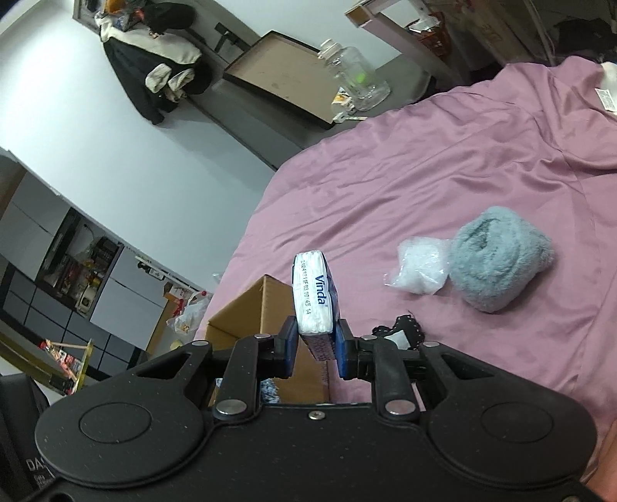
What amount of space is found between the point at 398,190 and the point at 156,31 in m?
1.27

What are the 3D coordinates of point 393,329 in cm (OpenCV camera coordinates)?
(7.6, 7.4, 27.6)

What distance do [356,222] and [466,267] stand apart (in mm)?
231

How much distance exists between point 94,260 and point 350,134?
278.8 centimetres

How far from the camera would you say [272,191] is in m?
0.76

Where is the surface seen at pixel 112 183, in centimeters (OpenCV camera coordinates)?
(-108.9, -38.2, 121.4)

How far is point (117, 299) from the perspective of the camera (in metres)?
2.13

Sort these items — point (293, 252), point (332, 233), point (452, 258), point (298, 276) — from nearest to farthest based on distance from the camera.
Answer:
point (298, 276), point (452, 258), point (332, 233), point (293, 252)

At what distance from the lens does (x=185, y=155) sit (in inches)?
58.00

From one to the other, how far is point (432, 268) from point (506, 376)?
210 millimetres

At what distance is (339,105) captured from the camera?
795mm

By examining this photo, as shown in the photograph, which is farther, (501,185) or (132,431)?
(501,185)

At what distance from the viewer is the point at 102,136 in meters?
1.14

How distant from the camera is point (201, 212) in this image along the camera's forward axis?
1550mm

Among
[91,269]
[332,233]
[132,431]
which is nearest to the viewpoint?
[132,431]

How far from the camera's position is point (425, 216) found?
0.33 m

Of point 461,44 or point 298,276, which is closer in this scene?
point 298,276

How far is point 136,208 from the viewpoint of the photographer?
131.0 centimetres

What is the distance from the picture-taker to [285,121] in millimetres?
838

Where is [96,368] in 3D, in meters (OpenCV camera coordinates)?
(-2.398, 1.233, 2.277)

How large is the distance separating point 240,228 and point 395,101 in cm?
129.4

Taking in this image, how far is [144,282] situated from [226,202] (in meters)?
1.36
